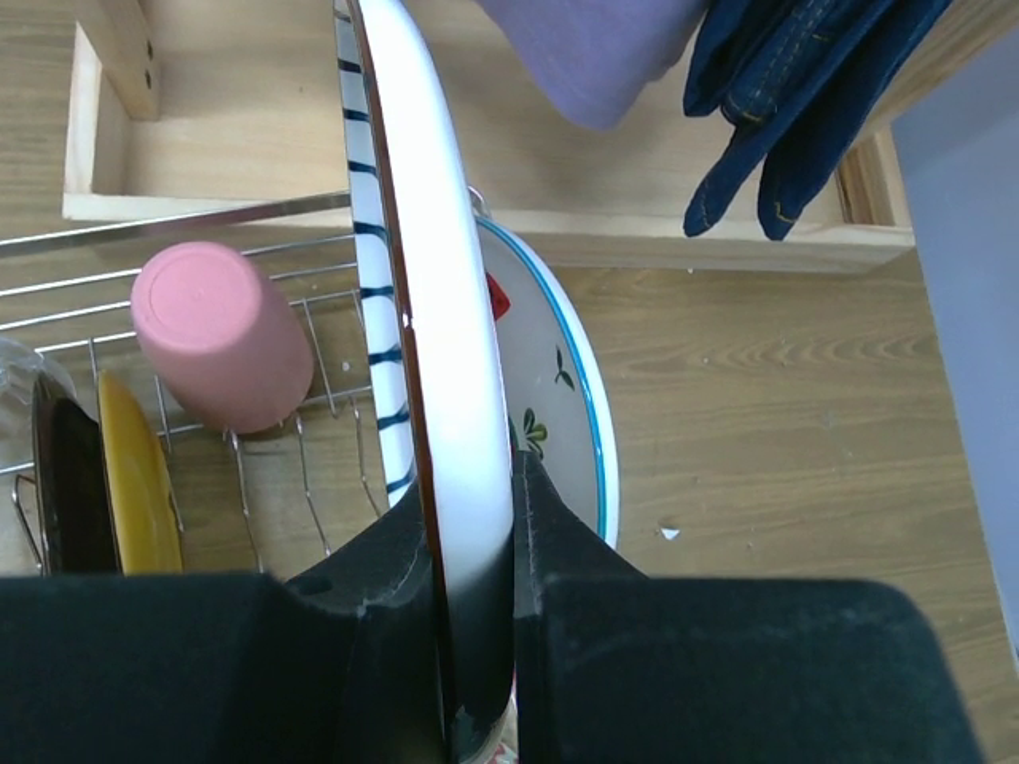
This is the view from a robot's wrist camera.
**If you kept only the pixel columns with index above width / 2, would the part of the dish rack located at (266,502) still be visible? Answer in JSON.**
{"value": "no"}

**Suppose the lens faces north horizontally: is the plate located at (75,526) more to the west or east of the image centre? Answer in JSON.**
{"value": "west"}

